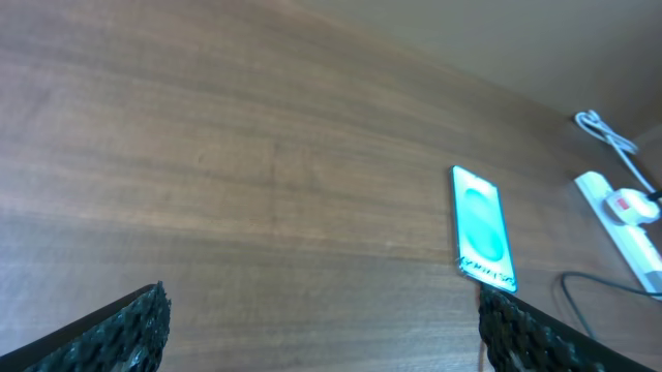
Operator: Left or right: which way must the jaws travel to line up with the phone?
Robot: Right!
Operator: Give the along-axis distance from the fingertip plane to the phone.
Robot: Looks like 18.7 cm.
